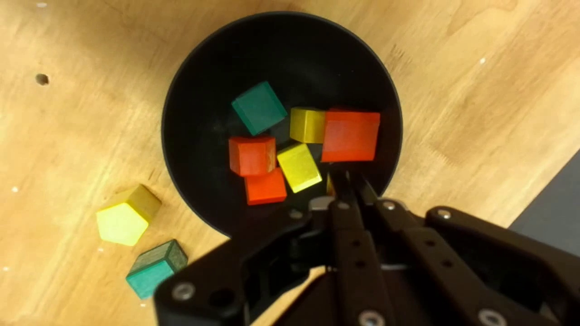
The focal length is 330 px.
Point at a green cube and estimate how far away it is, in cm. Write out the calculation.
Location: (259, 109)
Endpoints: (247, 90), (271, 127)
Span in the image = sqrt((271 - 247)**2 + (127 - 90)**2) = 44 px
Physical span ~ 3.4 cm
Depth = focal length * physical span / span in the image = 330 * 3.4 / 44 = 25.5 cm
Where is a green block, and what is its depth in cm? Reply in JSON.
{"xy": [156, 269], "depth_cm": 28.8}
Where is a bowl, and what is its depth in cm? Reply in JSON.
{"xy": [204, 86], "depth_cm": 25.1}
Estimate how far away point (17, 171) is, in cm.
28.7
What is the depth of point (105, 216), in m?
0.265
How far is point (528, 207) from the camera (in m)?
0.353
